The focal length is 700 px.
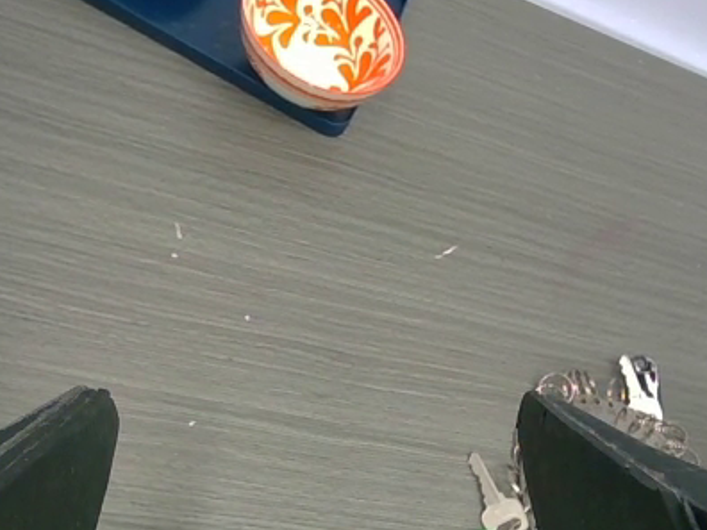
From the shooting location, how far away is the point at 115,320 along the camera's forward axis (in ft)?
1.217

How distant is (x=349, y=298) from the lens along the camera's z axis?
44.0 centimetres

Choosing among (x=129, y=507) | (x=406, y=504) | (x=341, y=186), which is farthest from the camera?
(x=341, y=186)

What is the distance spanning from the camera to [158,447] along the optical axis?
0.346m

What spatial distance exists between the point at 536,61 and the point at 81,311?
0.471 metres

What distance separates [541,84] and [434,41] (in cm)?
10.7

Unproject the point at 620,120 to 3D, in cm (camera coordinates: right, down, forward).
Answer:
(24.6, -13.2, 66.2)

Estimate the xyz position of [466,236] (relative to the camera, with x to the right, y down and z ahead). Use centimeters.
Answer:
(8.1, -2.0, 50.9)

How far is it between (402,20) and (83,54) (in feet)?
0.893

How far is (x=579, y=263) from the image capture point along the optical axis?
1.780ft

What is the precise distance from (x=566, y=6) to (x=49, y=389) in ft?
2.034

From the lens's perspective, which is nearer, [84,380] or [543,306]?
[84,380]

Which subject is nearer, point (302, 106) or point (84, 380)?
point (84, 380)

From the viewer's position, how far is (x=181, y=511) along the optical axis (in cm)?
33.5

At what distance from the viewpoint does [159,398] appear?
0.359m

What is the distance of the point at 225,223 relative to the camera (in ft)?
1.412

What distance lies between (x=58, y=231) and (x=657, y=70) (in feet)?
2.009

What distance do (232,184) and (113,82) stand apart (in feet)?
0.329

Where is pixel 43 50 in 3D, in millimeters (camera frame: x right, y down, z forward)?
(-194, -134, 440)

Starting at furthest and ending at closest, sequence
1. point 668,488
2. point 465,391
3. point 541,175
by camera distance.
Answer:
1. point 541,175
2. point 465,391
3. point 668,488

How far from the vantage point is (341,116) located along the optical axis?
510mm

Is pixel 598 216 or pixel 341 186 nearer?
pixel 341 186

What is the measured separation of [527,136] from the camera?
594 mm
